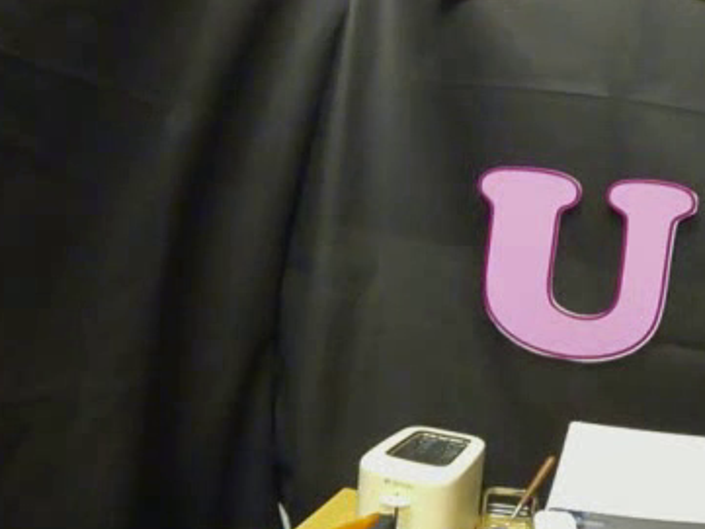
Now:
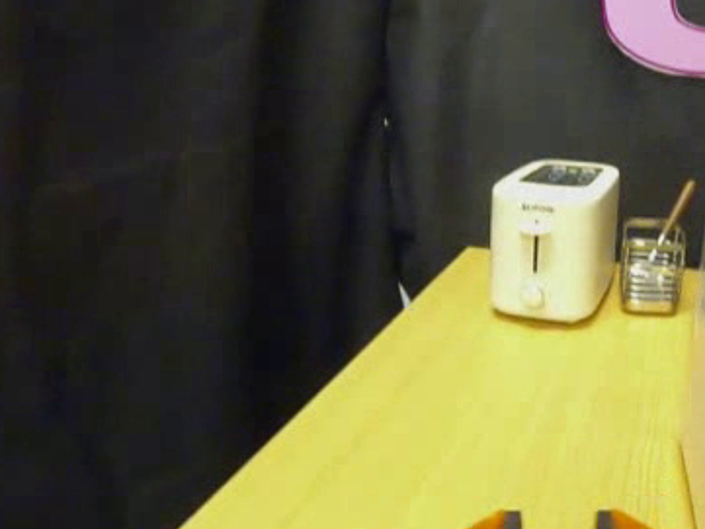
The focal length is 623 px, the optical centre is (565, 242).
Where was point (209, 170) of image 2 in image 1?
[104, 401]
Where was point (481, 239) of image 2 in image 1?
[352, 494]
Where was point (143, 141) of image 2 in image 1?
[48, 369]
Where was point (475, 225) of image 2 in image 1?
[349, 478]
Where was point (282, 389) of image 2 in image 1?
out of view
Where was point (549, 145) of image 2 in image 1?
[425, 408]
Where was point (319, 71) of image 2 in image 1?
[214, 313]
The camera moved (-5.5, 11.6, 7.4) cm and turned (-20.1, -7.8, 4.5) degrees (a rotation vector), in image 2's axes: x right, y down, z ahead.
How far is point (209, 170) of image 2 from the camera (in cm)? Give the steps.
In image 1: (104, 401)
Lens distortion: too large to triangulate
Depth ≈ 57.6 cm
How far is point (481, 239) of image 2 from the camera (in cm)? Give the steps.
In image 1: (352, 494)
Lens distortion: too large to triangulate
Depth ≈ 90.7 cm
